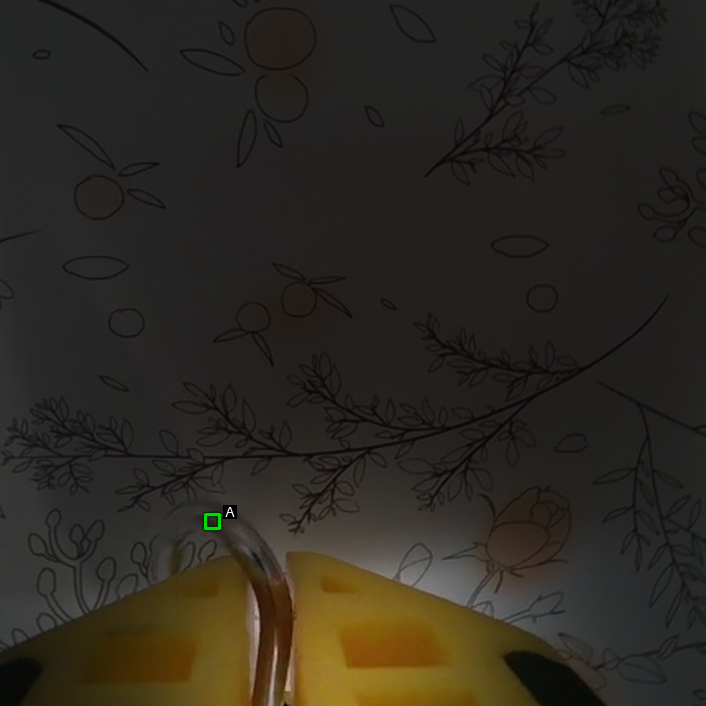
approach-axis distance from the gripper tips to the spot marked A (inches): 1
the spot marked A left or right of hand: left
